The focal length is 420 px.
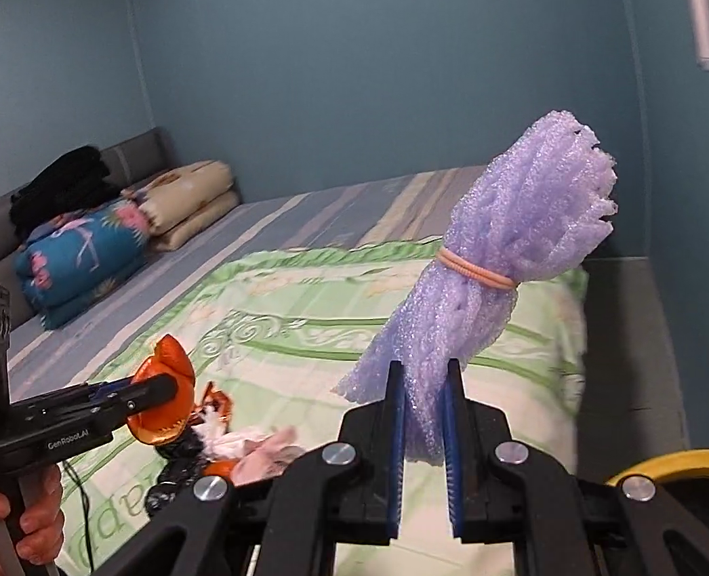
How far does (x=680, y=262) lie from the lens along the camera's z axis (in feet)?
2.977

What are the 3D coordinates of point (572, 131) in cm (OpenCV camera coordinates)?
(6.8, -5.0, 11.3)

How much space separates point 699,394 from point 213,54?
8.282 feet

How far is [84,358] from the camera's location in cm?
108.7

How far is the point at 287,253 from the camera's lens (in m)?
1.288

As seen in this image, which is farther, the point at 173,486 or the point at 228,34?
the point at 228,34

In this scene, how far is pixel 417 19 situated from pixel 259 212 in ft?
3.775

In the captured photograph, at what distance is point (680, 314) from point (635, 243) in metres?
0.654

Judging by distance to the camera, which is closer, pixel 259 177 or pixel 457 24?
pixel 457 24

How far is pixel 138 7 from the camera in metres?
1.998

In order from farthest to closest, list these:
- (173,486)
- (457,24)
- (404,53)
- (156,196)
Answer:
(156,196), (404,53), (457,24), (173,486)

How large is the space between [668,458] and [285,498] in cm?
38.5

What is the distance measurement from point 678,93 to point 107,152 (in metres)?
2.655

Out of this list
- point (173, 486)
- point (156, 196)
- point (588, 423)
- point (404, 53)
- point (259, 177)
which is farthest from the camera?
point (259, 177)

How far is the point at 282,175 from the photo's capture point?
2.126m

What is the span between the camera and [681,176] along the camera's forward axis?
2.672 ft

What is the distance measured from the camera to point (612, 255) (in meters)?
1.535

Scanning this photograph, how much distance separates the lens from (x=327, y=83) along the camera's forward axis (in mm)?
1744

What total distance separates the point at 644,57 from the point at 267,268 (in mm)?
1412

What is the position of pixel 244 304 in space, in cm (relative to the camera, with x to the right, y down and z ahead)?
(-26.2, 4.0, 96.7)

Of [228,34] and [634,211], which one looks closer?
[634,211]

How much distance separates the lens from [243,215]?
203.2 cm

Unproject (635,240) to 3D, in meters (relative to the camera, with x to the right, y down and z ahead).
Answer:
(1.164, -0.189, 1.449)
